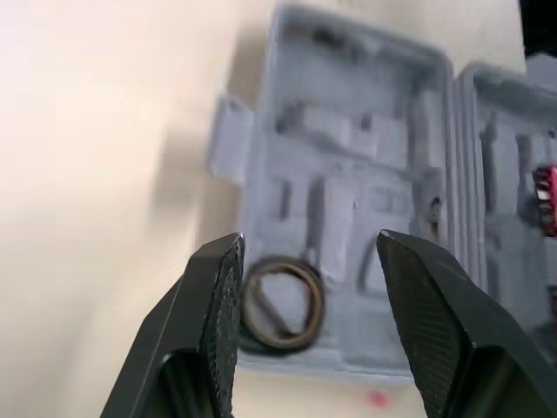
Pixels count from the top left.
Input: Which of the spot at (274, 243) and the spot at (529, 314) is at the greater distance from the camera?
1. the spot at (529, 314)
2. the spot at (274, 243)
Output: 1
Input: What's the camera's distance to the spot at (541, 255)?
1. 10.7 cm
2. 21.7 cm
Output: 2
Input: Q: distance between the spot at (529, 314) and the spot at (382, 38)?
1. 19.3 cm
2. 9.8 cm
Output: 1
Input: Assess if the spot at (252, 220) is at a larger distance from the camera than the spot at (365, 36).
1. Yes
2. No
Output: 2
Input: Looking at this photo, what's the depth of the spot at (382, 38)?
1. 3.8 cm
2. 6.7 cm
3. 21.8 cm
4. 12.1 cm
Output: 3
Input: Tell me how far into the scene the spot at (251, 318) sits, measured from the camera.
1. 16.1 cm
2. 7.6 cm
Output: 1
